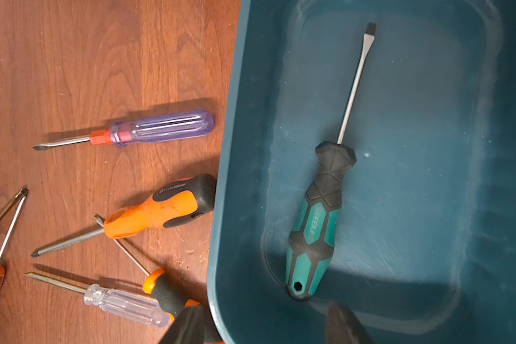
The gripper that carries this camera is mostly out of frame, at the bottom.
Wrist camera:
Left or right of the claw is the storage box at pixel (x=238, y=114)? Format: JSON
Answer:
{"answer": "left"}
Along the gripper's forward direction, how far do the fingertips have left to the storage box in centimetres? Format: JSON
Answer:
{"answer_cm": 9.5}
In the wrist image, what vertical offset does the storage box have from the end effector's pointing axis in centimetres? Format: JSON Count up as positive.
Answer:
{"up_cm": 3.3}
